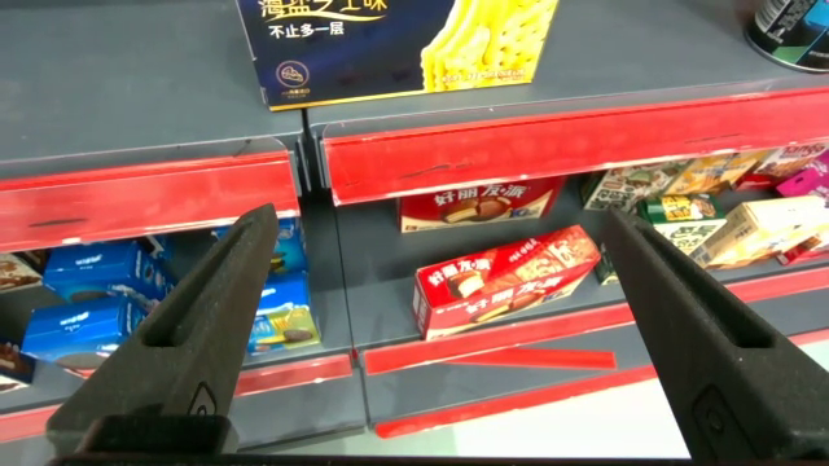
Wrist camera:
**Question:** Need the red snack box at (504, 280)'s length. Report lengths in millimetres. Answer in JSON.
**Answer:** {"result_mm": 247}

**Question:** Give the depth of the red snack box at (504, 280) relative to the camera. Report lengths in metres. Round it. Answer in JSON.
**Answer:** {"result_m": 0.52}

